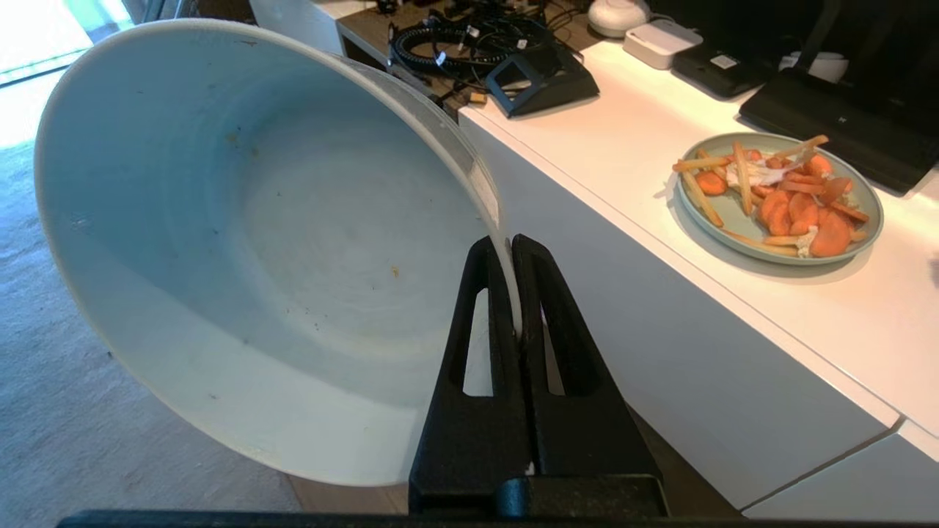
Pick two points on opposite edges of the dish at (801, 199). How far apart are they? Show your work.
Physical size ≈ 20.2 cm
Edge pixels: (678, 192), (880, 205)
Size in pixels = √((880 − 678)² + (205 − 192)²) = 202 px
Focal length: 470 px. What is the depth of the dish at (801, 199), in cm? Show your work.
Distance = focal length × physical size ÷ size in pixels = 470 × 20.2 ÷ 202 = 47.0 cm
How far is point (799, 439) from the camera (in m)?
0.446
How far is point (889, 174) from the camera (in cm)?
52.5
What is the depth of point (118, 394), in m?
0.855
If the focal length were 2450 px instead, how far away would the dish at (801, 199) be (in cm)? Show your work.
Distance = focal length × physical size ÷ size in pixels = 2450 × 20.2 ÷ 202 = 245.0 cm
